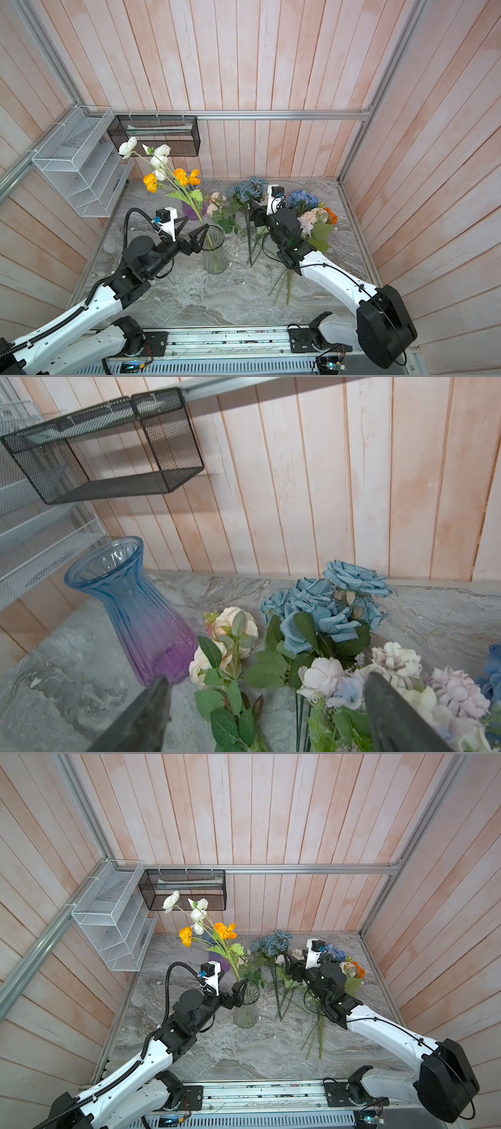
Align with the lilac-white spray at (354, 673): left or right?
right
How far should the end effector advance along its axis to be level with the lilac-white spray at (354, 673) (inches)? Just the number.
4.1
